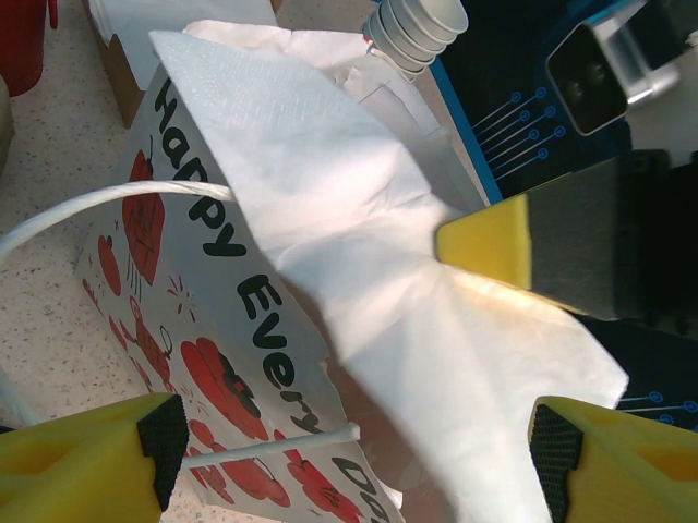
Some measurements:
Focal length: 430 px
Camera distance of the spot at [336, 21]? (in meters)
0.655 m.
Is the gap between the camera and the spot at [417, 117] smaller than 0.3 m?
Yes.
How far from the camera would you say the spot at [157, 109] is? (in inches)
5.9 in.
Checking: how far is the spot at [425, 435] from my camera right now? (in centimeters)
13.7 cm.
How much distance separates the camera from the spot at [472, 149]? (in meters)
0.784 m.
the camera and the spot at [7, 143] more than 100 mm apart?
Yes.
